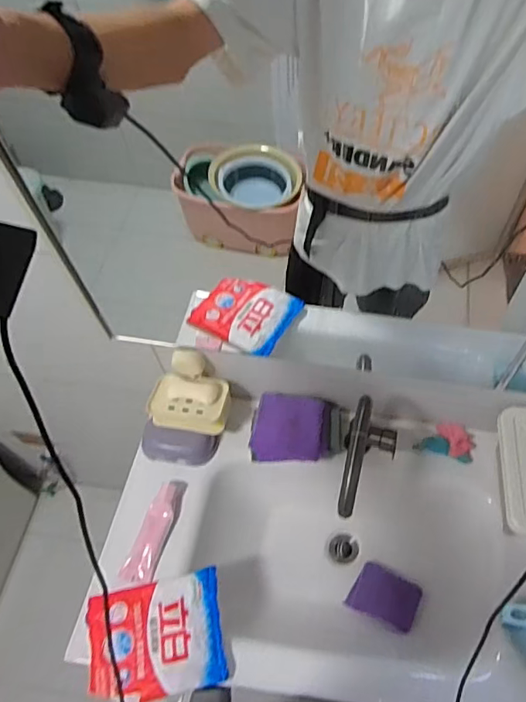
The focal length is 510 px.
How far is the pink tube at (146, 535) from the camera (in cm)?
86.1
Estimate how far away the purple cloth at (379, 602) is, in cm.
95.8
